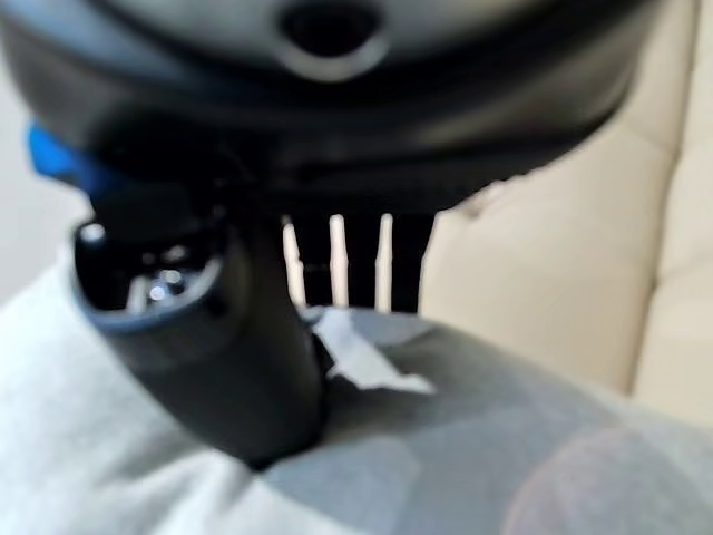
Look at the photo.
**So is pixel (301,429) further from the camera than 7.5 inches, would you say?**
no

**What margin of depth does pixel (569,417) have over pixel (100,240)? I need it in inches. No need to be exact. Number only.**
1

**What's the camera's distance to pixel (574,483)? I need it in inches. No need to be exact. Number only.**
3

